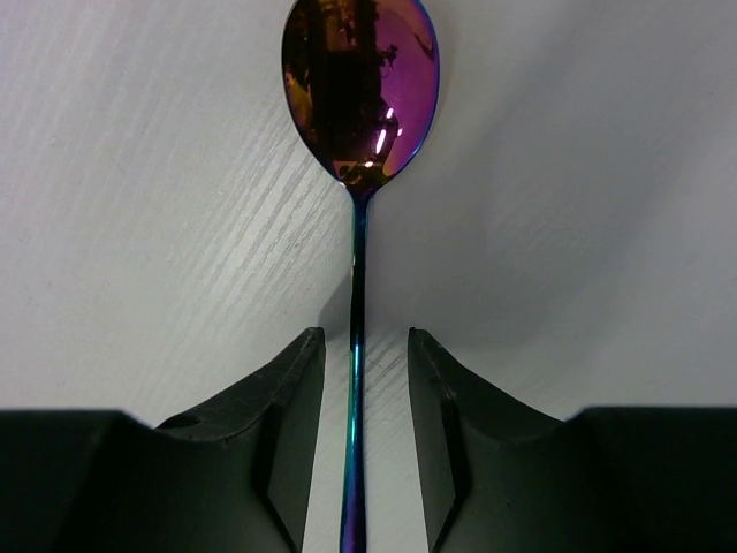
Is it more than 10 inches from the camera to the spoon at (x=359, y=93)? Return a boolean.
False
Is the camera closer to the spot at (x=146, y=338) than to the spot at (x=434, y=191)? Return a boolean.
False
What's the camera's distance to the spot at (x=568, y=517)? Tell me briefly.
1.6 inches.
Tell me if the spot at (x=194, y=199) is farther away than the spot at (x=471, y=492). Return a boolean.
True
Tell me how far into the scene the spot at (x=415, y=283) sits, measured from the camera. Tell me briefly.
The camera is 5.7 inches from the spot at (x=415, y=283).
